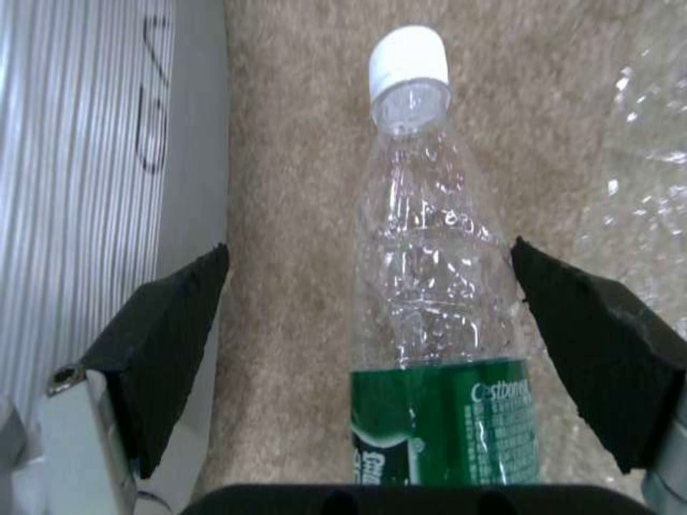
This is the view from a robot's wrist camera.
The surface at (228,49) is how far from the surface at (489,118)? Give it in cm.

roughly 15.5 cm

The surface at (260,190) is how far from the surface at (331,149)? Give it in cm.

roughly 4.5 cm

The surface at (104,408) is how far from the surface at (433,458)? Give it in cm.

roughly 8.5 cm

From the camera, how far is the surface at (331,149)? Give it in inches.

Looks like 7.3 in.

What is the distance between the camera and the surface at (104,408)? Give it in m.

The camera is 0.070 m from the surface at (104,408).

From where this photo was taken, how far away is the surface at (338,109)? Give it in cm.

Its depth is about 18.7 cm.

